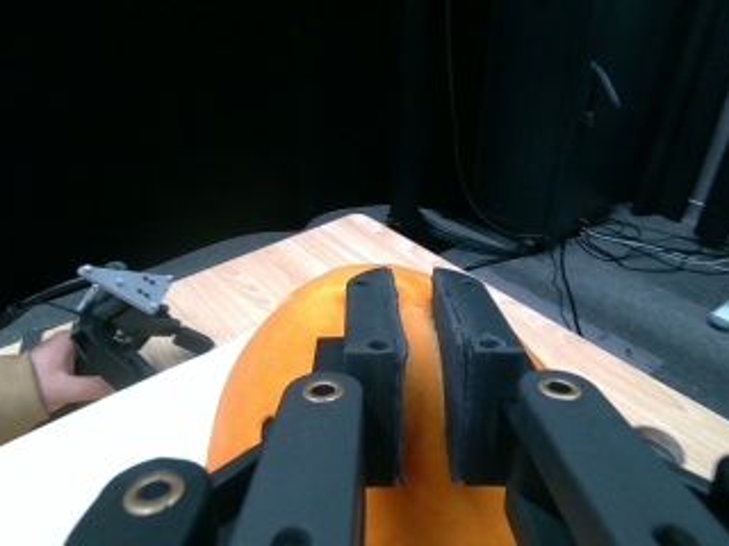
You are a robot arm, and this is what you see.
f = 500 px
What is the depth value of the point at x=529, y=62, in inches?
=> It's 58.2 inches away.
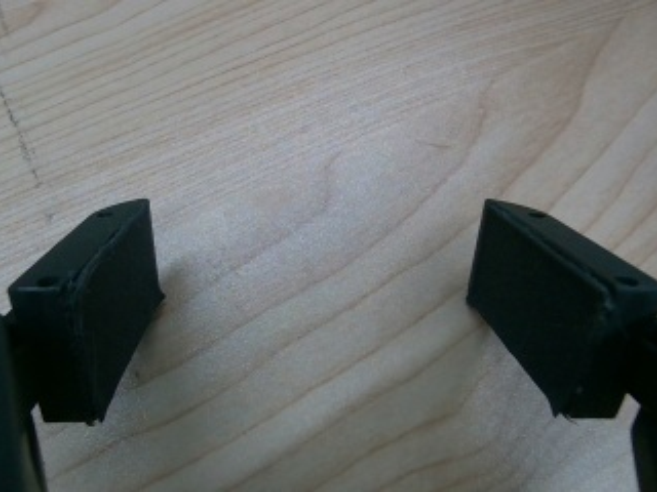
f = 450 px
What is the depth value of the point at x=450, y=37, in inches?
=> It's 5.6 inches away.
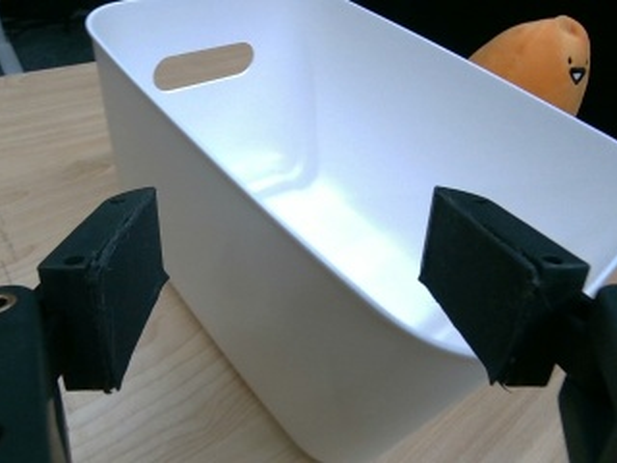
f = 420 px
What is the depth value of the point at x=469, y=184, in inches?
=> It's 10.9 inches away.
